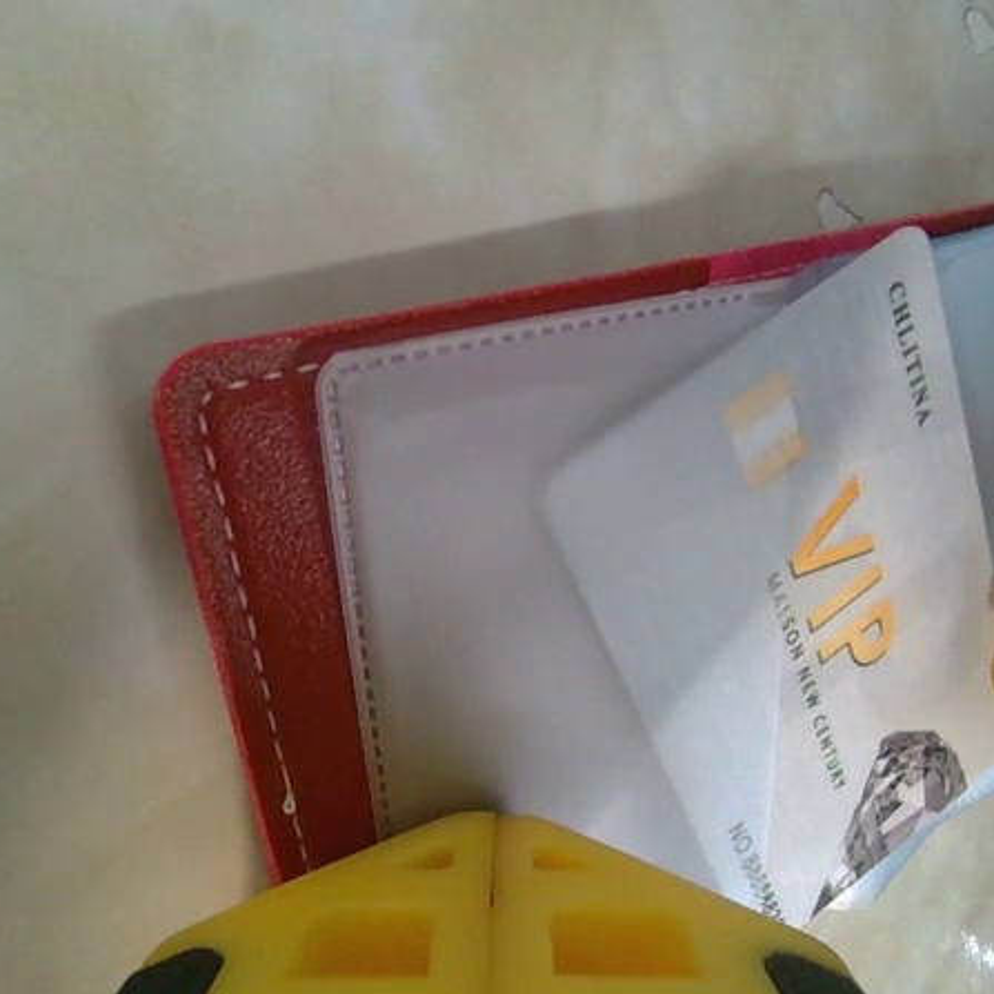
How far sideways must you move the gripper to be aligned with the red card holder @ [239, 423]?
left by 2.0 centimeters

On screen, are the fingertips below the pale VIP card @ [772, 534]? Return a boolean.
true

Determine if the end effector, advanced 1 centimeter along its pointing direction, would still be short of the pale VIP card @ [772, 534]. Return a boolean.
true

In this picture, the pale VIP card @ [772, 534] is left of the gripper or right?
right

